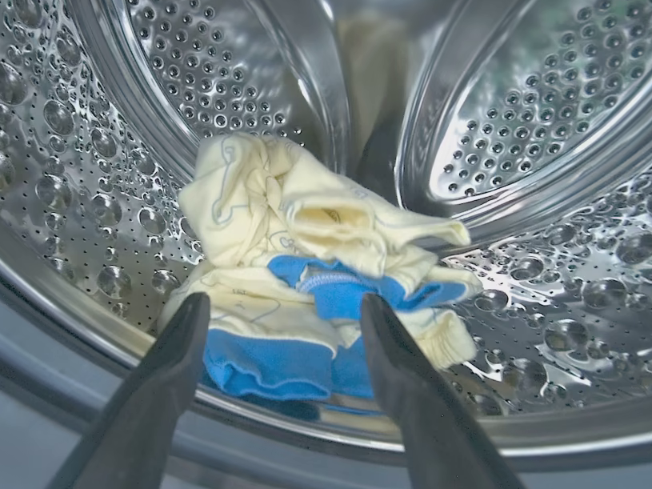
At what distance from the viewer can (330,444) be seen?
0.158m

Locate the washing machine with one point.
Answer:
[572, 89]

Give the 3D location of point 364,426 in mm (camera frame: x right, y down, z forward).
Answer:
(16, 78, 169)

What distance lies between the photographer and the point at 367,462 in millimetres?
154

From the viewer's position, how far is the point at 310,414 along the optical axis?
167mm

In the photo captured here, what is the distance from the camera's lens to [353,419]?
170 mm

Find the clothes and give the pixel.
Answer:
(285, 224)

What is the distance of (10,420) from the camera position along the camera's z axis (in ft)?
0.357

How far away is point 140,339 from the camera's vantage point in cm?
16.1

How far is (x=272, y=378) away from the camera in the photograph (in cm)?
17.0

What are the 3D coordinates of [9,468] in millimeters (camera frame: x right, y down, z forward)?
(-92, 66, 102)

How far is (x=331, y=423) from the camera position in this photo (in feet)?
0.545
